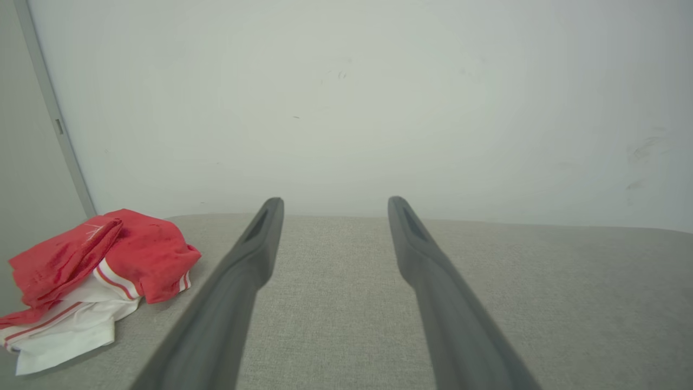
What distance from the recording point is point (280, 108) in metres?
0.612

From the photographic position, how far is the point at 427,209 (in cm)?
68.9

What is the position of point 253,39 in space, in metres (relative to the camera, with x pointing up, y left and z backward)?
(0.321, 0.194, -0.561)

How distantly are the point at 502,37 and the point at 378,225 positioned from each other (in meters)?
0.470

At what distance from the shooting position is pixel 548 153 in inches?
24.30

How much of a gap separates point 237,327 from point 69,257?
0.326 m

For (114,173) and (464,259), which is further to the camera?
(114,173)

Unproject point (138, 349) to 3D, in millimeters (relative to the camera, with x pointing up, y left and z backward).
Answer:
(-156, 198, -246)

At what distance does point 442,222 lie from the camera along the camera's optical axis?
48.4 cm

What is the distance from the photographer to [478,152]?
624 millimetres

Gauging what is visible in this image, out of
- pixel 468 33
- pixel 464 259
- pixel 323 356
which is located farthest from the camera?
pixel 468 33

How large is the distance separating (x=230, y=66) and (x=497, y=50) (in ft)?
1.902

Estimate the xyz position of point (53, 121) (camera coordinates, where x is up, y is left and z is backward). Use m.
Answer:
(0.166, 0.719, -0.616)

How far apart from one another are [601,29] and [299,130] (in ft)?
2.247

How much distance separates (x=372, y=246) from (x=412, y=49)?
42.5cm

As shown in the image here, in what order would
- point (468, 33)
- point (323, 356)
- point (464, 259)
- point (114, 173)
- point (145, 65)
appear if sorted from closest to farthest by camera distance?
point (323, 356) < point (464, 259) < point (468, 33) < point (145, 65) < point (114, 173)

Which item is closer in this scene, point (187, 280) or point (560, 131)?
point (187, 280)

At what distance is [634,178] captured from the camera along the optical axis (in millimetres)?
626

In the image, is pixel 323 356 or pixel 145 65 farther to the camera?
pixel 145 65

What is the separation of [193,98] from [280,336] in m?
0.583

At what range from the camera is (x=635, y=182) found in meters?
0.630

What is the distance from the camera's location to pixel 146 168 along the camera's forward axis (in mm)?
692

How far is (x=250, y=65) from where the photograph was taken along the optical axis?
0.581 m
